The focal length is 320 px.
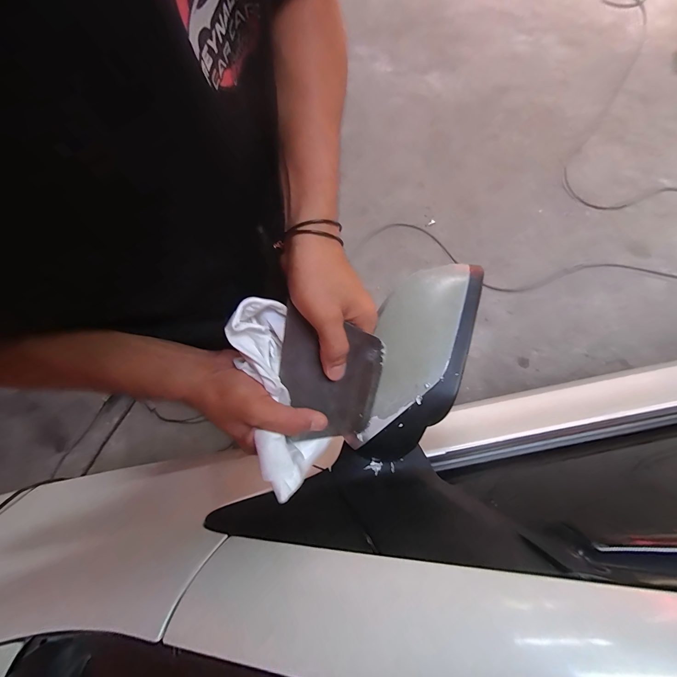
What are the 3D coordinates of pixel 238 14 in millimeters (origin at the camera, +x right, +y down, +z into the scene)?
(-63, -204, 199)

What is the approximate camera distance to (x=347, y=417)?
0.316 meters

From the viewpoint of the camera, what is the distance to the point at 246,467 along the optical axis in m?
0.687

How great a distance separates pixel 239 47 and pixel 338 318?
196 mm

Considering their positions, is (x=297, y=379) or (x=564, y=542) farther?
(x=297, y=379)

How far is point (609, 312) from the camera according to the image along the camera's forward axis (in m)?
1.471

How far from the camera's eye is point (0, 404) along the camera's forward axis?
1347 millimetres

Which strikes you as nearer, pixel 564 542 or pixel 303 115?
pixel 564 542

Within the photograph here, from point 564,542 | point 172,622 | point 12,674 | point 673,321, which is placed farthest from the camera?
point 673,321

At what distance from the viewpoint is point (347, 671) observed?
23.5 centimetres

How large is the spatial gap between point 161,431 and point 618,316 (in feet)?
6.873

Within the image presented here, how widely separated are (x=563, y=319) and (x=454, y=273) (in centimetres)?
150.5

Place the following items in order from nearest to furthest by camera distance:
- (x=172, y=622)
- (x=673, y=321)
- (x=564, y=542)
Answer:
(x=564, y=542), (x=172, y=622), (x=673, y=321)

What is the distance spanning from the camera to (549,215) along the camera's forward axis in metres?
1.720

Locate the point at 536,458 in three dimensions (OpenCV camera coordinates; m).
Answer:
(0.263, 0.159, 0.420)

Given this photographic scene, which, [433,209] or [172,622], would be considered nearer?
[172,622]

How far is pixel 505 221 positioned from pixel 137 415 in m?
2.100

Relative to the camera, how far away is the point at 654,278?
1559 millimetres

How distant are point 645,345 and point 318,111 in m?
1.775

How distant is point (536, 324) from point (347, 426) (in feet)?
5.041

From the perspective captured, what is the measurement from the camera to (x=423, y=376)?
308 millimetres

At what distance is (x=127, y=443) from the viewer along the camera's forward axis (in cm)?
130.4

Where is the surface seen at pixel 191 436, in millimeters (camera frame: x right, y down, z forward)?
(-629, 419, 1354)
